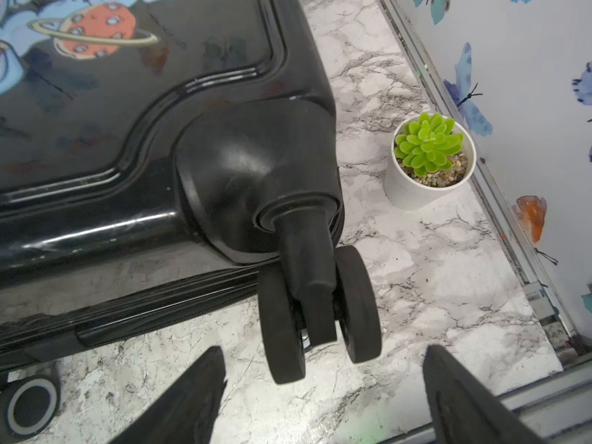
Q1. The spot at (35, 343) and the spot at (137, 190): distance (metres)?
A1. 0.144 m.

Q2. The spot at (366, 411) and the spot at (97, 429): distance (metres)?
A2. 0.292 m.

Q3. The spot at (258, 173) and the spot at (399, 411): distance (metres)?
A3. 0.294 m.

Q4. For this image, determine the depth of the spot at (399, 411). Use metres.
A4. 0.263 m.

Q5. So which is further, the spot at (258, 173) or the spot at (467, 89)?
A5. The spot at (467, 89).

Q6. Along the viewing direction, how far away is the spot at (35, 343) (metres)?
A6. 0.169 m.

